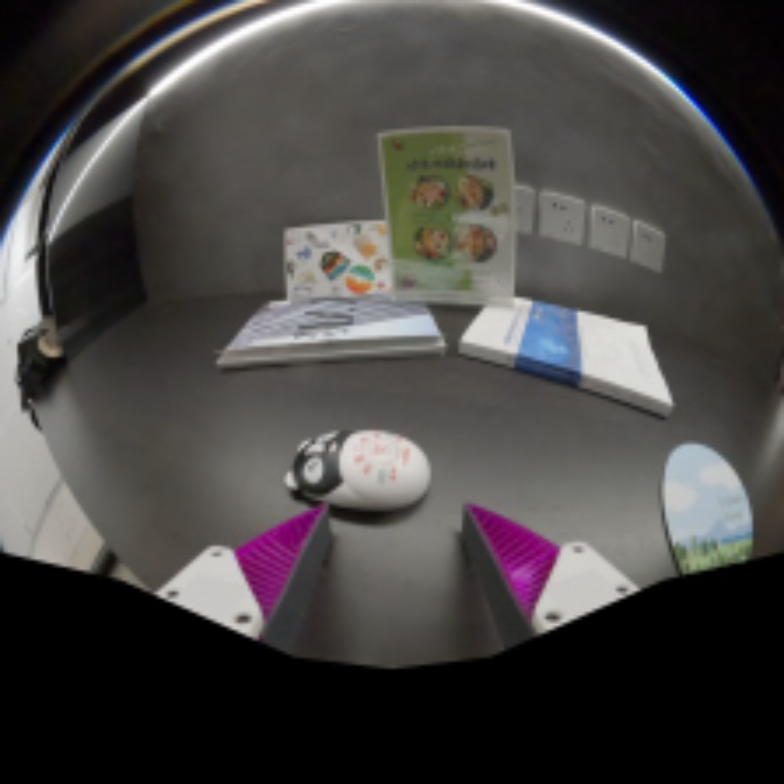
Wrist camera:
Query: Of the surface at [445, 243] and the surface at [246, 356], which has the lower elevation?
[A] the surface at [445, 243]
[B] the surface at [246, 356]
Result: B
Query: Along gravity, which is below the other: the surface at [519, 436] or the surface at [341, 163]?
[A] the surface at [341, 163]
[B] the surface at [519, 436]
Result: B
